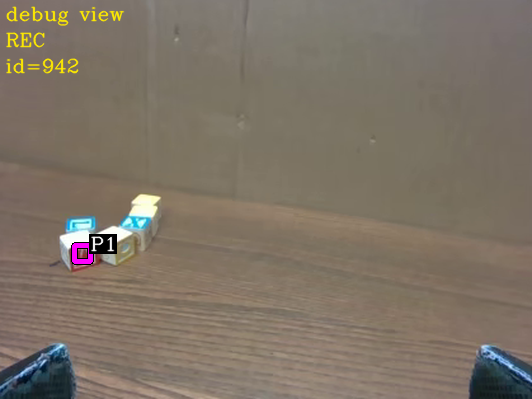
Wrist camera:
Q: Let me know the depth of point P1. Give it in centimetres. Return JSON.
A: {"estimate_cm": 43.7}
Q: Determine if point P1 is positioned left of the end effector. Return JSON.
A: {"estimate": true}
